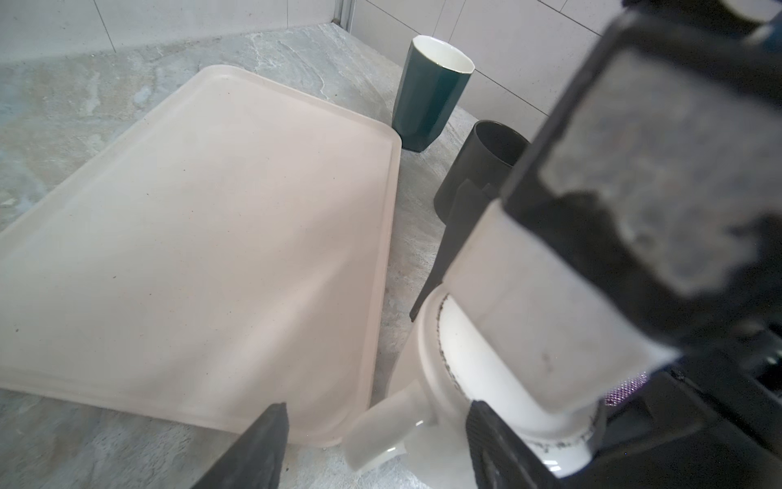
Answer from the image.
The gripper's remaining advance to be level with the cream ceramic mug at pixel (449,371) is 1.2 cm.
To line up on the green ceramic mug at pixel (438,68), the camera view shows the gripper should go up.
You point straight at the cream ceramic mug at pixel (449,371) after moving 2.7 cm to the right and 0.4 cm up.
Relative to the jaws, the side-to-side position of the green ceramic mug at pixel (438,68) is 6.7 cm to the right.
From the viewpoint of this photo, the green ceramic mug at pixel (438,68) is 30.9 cm away.
